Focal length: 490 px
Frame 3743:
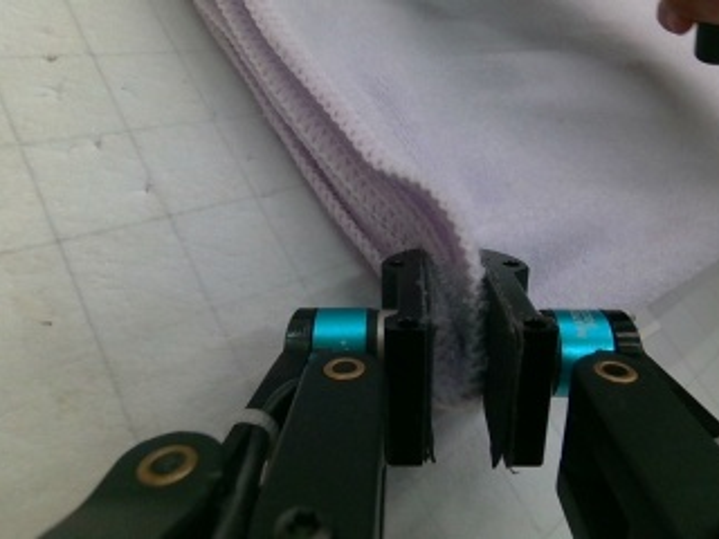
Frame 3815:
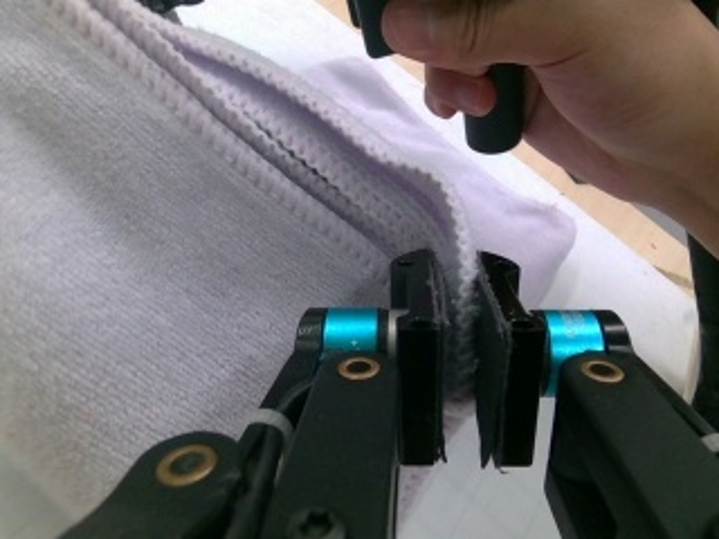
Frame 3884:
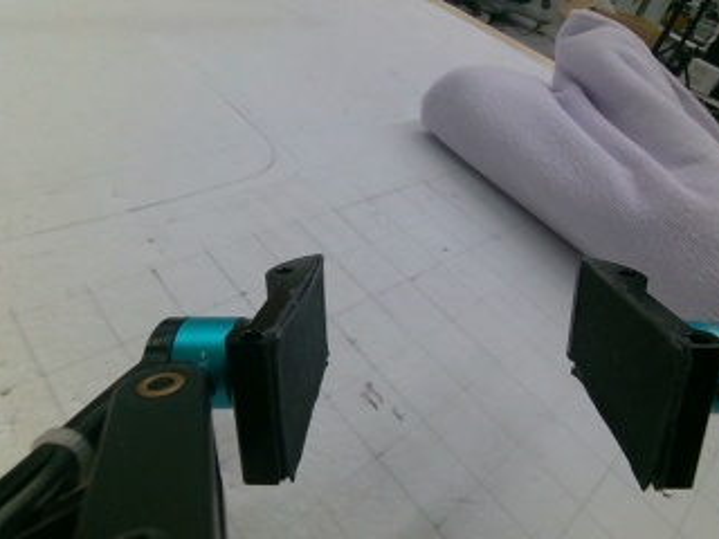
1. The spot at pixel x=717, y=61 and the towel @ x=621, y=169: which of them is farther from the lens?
spot at pixel x=717, y=61
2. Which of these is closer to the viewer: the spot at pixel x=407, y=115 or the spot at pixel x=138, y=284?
spot at pixel x=138, y=284
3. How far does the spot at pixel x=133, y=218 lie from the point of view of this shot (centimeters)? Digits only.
18.6
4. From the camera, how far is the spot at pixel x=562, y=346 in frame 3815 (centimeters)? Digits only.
7.8
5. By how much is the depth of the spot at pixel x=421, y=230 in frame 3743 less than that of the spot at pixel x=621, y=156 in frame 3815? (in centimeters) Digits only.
5.5
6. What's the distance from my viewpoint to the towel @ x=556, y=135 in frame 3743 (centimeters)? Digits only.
17.1
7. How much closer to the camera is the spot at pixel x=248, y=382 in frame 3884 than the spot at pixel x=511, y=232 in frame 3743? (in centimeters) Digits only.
5.7
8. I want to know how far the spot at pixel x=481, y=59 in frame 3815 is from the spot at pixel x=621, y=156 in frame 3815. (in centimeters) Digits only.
5.9
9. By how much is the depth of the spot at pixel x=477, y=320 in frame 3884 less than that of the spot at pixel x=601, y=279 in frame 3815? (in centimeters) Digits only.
10.9
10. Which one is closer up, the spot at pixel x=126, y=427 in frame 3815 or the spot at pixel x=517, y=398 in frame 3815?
spot at pixel x=517, y=398 in frame 3815
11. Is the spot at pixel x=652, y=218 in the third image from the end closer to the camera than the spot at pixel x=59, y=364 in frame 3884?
no
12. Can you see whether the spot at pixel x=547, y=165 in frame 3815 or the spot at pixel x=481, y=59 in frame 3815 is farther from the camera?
spot at pixel x=547, y=165 in frame 3815
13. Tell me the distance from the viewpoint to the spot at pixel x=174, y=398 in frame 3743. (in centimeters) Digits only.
8.9
